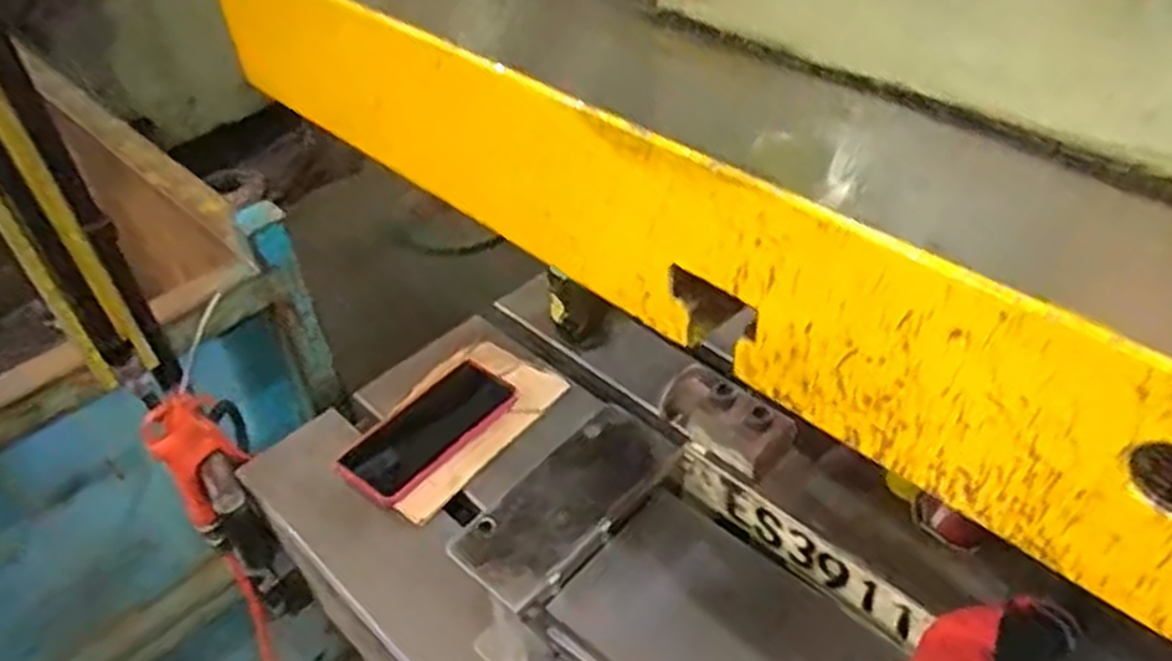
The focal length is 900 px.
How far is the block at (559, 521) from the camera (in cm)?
61.0
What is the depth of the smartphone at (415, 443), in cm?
82.0
